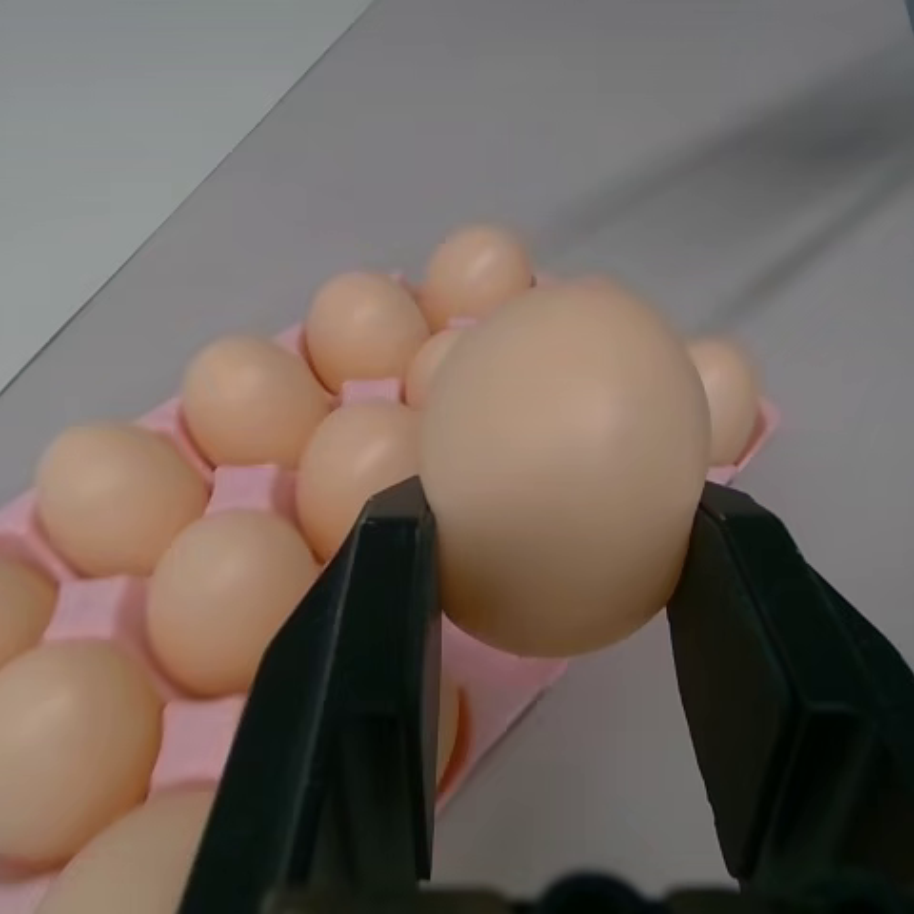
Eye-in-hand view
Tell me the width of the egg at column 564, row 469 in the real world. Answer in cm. about 3.5 cm
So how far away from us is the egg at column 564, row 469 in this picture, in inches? about 3.3 in
